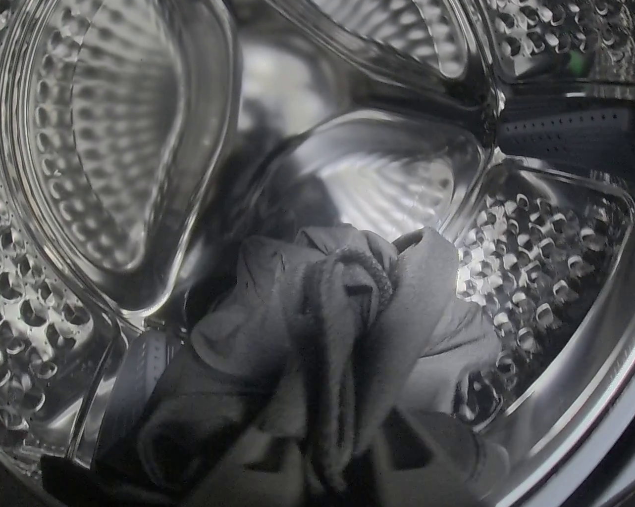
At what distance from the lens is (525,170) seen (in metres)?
0.221

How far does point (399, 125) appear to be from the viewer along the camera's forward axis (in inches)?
8.24

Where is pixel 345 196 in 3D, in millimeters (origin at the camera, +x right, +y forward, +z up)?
(27, 242, 55)

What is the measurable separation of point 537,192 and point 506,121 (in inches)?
3.13

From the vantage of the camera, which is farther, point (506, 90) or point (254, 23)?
point (506, 90)

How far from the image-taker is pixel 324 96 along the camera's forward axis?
0.582 ft

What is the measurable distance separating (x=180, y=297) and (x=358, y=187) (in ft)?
0.649

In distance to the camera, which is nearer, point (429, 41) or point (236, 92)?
point (236, 92)

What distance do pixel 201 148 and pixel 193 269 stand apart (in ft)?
0.339

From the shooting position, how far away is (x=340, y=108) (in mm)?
186

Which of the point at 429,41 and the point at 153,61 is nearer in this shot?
the point at 153,61

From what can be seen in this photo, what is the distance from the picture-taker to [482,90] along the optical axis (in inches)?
8.86

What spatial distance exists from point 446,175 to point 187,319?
31.7 cm

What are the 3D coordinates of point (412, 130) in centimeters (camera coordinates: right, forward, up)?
(9.0, 21.7, 11.6)

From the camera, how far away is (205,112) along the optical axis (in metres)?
0.157

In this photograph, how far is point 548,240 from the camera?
0.188 metres

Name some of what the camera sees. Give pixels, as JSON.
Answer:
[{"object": "clothes", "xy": [331, 327]}, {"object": "drum", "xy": [102, 109]}]

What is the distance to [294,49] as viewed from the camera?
15.3cm
